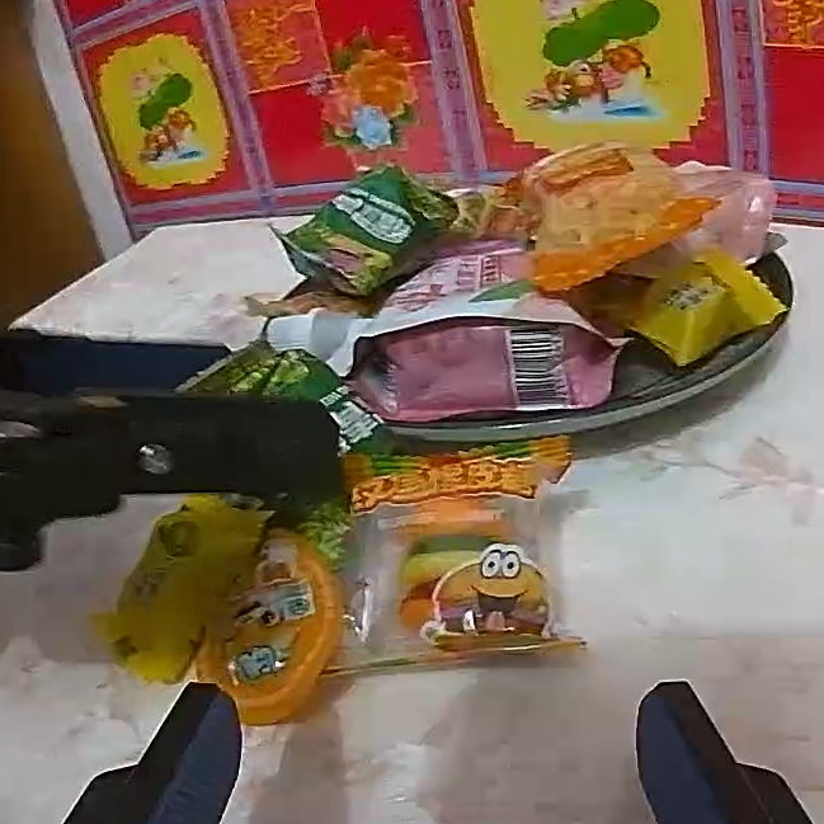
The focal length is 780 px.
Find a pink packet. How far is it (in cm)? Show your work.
Pixel: (479, 366)
Edge pixels: (480, 320), (488, 411)
Apparent size = sqrt((488 - 480)^2 + (411 - 320)^2) = 91 px
Real size ≈ 2.3 cm
Depth = focal length * real size / apparent size = 780 * 2.3 / 91 = 19.7 cm
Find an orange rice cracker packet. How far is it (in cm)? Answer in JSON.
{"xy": [606, 205], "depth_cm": 19.2}
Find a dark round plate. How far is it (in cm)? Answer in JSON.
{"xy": [648, 382], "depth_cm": 19.6}
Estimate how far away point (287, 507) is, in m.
0.171
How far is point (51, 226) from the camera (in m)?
0.533
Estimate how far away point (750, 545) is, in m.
0.166
